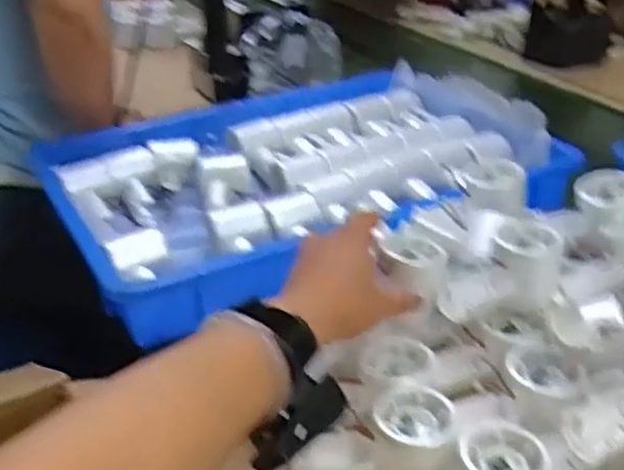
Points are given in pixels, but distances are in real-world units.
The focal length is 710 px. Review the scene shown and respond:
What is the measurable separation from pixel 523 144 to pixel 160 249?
445mm

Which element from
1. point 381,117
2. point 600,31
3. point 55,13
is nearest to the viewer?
point 55,13

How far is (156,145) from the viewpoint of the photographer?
0.901 m

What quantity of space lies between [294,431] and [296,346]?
51 millimetres

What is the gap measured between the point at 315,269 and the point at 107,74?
0.504m

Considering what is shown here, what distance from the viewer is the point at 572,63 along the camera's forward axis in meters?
1.455

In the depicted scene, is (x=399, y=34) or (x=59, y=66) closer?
(x=59, y=66)

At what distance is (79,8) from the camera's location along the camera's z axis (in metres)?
0.805

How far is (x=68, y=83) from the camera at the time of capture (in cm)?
86.2

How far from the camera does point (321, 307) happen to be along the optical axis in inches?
18.99

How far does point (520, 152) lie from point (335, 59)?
16.18 inches

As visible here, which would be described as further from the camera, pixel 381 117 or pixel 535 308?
pixel 381 117

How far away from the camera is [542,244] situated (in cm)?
58.2

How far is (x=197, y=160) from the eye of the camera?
2.794ft

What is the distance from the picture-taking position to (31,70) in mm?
912

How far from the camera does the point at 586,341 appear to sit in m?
0.534

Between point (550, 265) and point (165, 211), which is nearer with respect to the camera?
point (550, 265)

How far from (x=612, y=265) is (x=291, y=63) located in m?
0.712

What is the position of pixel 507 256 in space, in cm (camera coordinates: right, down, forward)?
(16.0, 1.8, 57.5)

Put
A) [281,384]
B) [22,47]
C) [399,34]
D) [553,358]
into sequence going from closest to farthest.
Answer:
1. [281,384]
2. [553,358]
3. [22,47]
4. [399,34]

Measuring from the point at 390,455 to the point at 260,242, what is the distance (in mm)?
306

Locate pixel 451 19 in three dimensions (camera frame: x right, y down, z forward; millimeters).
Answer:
(338, -523, 1724)

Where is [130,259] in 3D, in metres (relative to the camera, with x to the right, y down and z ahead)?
(-0.175, 0.024, 0.682)
